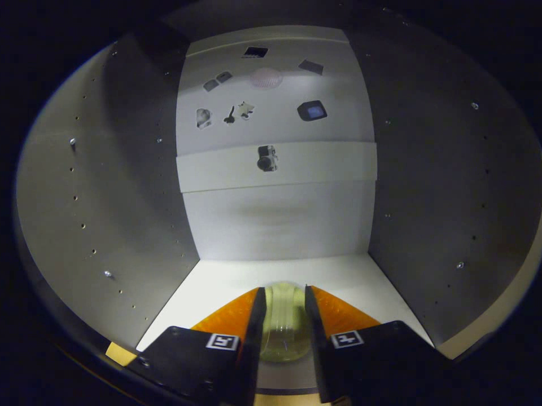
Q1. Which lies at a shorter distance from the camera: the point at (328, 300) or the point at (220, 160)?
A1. point at (328, 300)

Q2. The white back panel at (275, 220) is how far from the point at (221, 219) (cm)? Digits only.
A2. 9.8

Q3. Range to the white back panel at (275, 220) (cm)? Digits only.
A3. 31.9

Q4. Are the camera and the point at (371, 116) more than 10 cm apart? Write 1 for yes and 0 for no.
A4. 1

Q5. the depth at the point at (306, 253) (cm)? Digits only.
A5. 33.2

